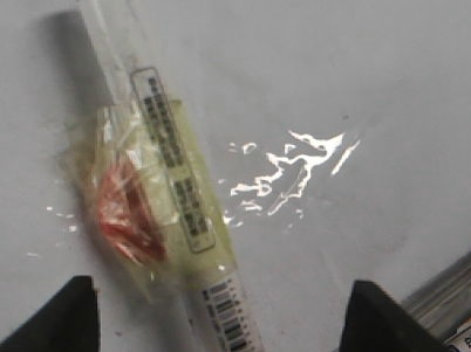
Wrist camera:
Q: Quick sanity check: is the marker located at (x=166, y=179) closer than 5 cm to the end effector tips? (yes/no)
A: yes
